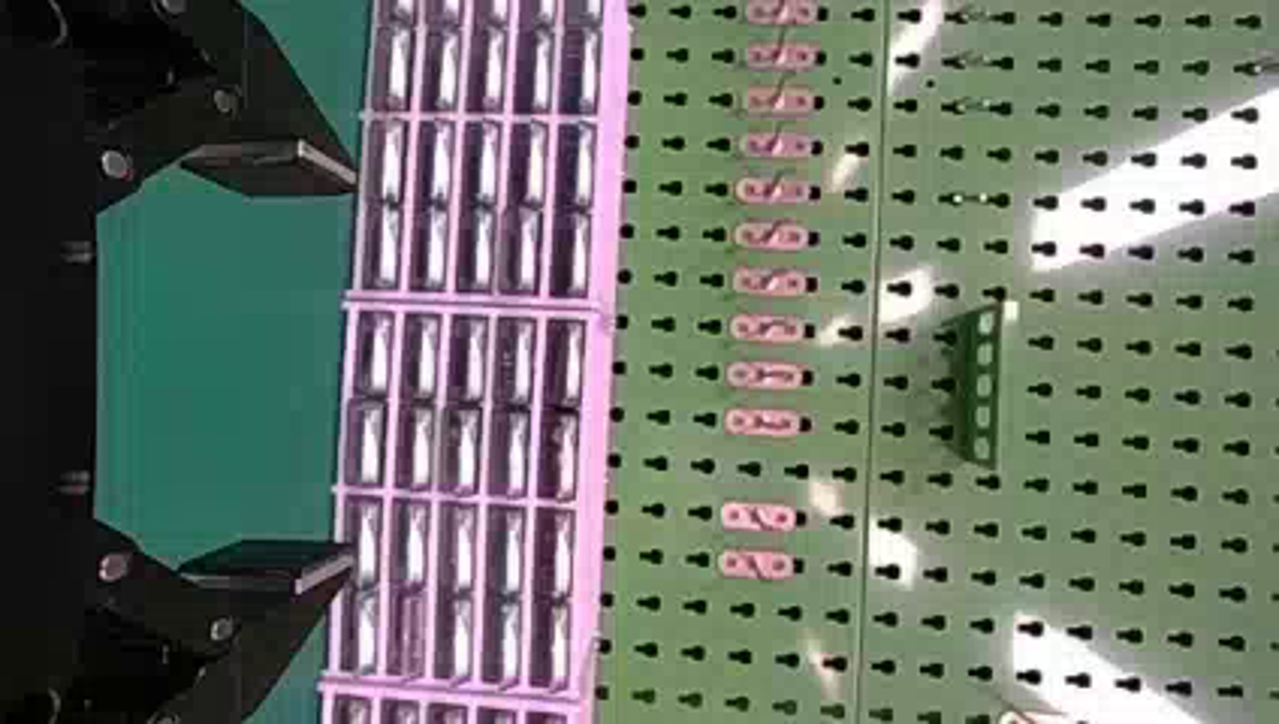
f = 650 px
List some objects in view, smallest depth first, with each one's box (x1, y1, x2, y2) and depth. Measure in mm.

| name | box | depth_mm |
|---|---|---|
| green pegboard | [600, 0, 1279, 724] | 677 |
| pink plastic hook | [718, 549, 796, 582] | 688 |
| pink plastic hook | [721, 501, 796, 534] | 691 |
| pink plastic hook | [724, 410, 808, 437] | 691 |
| pink plastic hook | [727, 362, 805, 389] | 694 |
| pink plastic hook | [730, 314, 805, 344] | 697 |
| pink plastic hook | [733, 268, 808, 299] | 699 |
| pink plastic hook | [733, 220, 808, 250] | 702 |
| pink plastic hook | [736, 178, 814, 205] | 704 |
| pink plastic hook | [739, 133, 817, 160] | 705 |
| pink plastic hook | [745, 87, 817, 118] | 707 |
| pink plastic hook | [745, 42, 820, 69] | 709 |

